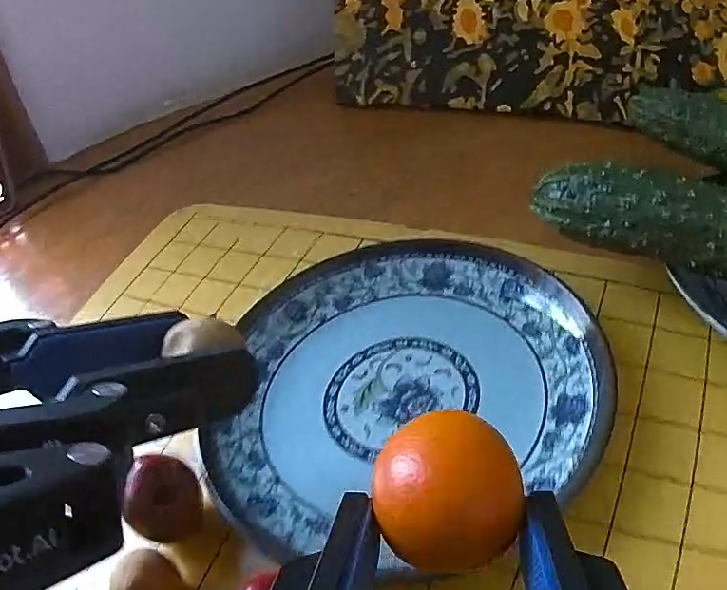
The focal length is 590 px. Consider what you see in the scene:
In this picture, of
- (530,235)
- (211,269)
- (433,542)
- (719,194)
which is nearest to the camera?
(433,542)

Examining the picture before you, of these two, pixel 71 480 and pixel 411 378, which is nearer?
pixel 71 480

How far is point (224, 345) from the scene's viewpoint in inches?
6.12

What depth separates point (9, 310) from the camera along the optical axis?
32.9 centimetres

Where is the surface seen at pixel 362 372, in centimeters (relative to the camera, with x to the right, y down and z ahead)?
(0.0, 2.9, 21.8)

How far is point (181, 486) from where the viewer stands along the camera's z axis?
172mm

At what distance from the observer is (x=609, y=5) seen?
0.995ft

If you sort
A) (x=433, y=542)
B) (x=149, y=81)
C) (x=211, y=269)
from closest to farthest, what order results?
(x=433, y=542)
(x=211, y=269)
(x=149, y=81)

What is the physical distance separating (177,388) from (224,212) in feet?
0.731

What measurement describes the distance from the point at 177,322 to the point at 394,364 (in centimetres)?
8.6

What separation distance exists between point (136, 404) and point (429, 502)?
0.210 ft

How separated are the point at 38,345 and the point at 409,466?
3.93 inches

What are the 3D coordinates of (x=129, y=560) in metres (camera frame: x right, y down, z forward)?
(-0.075, 0.079, 0.158)

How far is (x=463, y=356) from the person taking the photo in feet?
0.700

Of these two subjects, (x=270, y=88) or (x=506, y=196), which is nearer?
(x=506, y=196)

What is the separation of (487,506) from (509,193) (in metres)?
0.225

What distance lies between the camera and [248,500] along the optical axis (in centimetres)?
18.0

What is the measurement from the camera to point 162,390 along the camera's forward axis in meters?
0.125

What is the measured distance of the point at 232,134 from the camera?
0.432 metres

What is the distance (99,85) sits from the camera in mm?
475

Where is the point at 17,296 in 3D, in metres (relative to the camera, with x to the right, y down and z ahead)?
(-0.229, -0.005, 0.337)

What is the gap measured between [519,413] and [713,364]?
0.262 feet

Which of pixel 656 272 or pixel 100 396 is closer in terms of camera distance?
pixel 100 396
